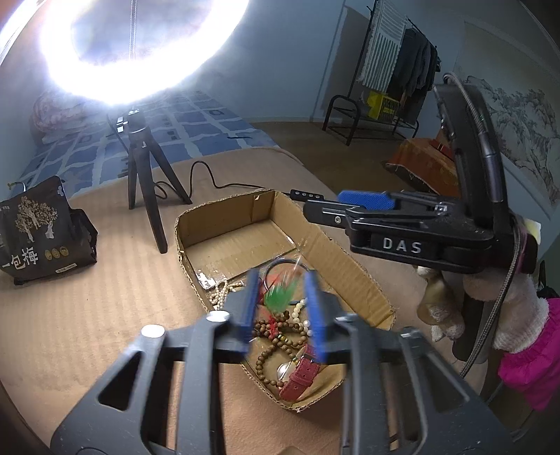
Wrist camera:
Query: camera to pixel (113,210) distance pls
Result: 12.5 inches
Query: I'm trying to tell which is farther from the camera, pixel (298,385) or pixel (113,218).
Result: pixel (113,218)
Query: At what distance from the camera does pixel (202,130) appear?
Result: 26.1 inches
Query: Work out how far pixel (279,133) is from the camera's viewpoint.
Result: 62.8 inches
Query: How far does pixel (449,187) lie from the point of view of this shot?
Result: 44.6 inches
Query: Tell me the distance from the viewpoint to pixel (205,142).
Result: 23.0 inches
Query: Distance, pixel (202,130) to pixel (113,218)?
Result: 18.6 inches
